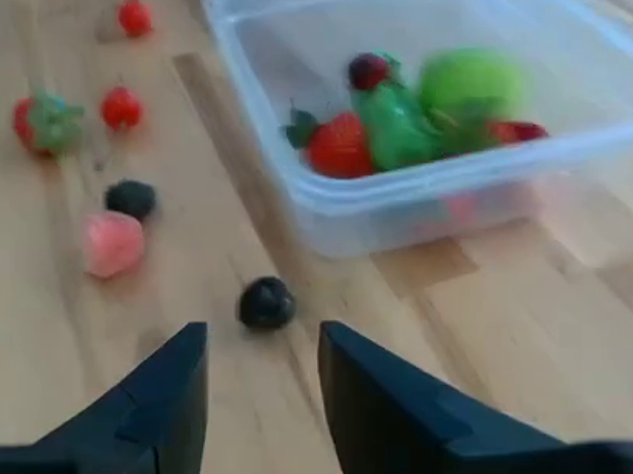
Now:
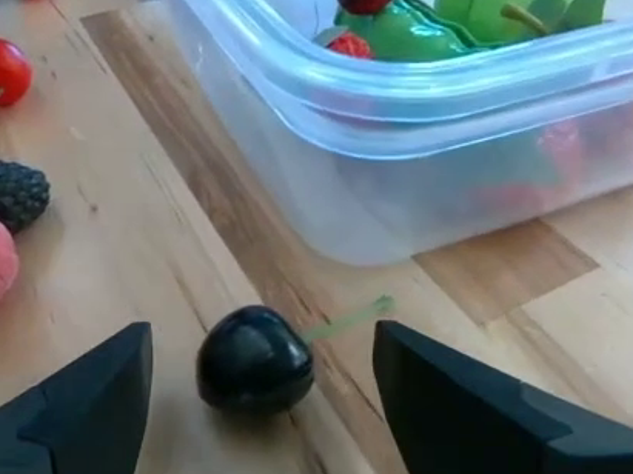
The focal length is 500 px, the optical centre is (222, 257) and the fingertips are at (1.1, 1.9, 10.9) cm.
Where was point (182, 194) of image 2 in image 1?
[235, 202]
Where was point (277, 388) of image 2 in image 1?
[275, 317]
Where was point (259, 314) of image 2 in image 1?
[271, 281]
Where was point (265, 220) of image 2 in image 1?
[283, 224]
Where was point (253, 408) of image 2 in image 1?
[263, 325]
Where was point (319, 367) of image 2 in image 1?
[299, 309]
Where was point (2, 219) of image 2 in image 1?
[136, 217]
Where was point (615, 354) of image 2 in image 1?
[468, 319]
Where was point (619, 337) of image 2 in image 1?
[475, 310]
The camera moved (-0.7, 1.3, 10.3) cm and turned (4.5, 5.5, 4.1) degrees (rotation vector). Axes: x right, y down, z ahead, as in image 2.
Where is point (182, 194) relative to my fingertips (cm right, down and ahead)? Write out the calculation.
Match in image 1: (235, 202)
Lens distortion: small
Corrected for the turn = (235, 202) rotated by (-4.5, -5.5, -4.1) degrees = (184, 242)
Disparity in y = 242 - 194 = 48 px
Pixels from centre = 242 - 257 = -15 px
Depth = (focal length × move down - pixels from centre × move ahead) / disparity = (500 × 1.3 - (-15) × 10.3) / 48 = (650 - (-154.5)) / 48 = 804.5 / 48 = 16.8 cm
Right of the camera = (x - centre x) × depth / focal length = (182 - 222) × 16.8 / 500 = -1.3 cm
Down from the camera = (y - centre y) × depth / focal length = (194 - 257) × 16.8 / 500 = -2.1 cm
From the fingertips = (right, down, depth) - fingertips = (-1.3, -2.1, 16.8) - (1.1, 1.9, 10.9) = (-2.4, -4.0, 5.9) cm
Between the fingers? no
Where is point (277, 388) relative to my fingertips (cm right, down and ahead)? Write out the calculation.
Match in image 1: (275, 317)
Lens distortion: small
Corrected for the turn = (275, 317) rotated by (-4.5, -5.5, -4.1) degrees = (233, 355)
Disparity in x = 233 - 277 = -44 px
Pixels from centre = 233 - 222 = 11 px
Depth = (focal length × move right - pixels from centre × move ahead) / disparity = (500 × (-0.7) - 11 × 10.3) / (-44) = (-350 - 113.3) / (-44) = -463.3 / (-44) = 10.5 cm
Right of the camera = (x - centre x) × depth / focal length = (277 - 222) × 10.5 / 500 = 1.2 cm
Down from the camera = (y - centre y) × depth / focal length = (388 - 257) × 10.5 / 500 = 2.8 cm
From the fingertips = (right, down, depth) - fingertips = (1.2, 2.8, 10.5) - (1.1, 1.9, 10.9) = (0.1, 0.9, -0.4) cm
Between the fingers? yes
